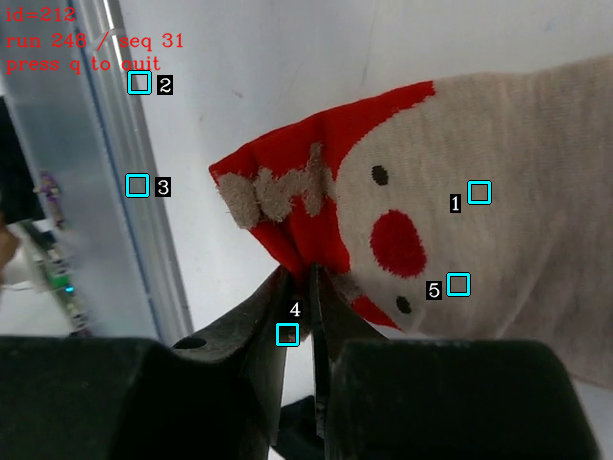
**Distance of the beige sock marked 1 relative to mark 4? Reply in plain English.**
81 mm or so.

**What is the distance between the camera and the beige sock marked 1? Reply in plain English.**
Approximately 97 mm.

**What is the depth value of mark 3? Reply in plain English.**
I'd estimate 298 mm.

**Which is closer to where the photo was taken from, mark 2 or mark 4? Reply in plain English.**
Mark 4 sits closer.

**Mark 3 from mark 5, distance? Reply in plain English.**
That's roughly 267 mm.

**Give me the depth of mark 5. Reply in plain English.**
That's 107 mm.

